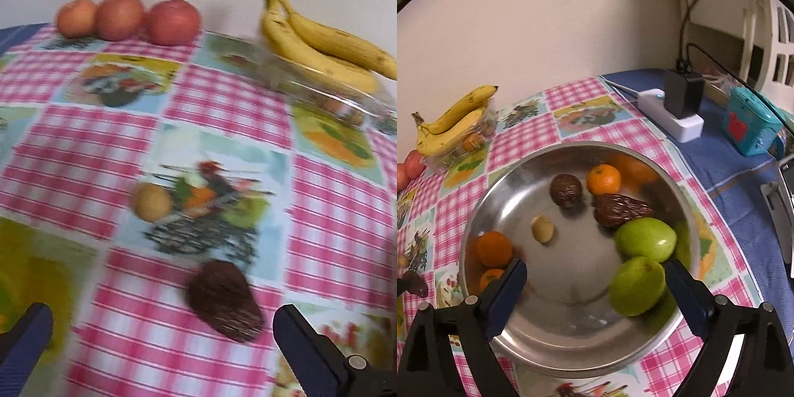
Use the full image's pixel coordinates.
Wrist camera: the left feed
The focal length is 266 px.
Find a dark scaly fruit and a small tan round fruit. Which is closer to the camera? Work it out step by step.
Dark scaly fruit: pixel (224, 301), depth ≈ 13.6 cm
Small tan round fruit: pixel (152, 202), depth ≈ 17.2 cm
Comparison: 13.6 < 17.2
Closer: dark scaly fruit
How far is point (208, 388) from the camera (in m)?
0.138
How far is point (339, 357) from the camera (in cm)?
6.2
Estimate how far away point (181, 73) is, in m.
0.267
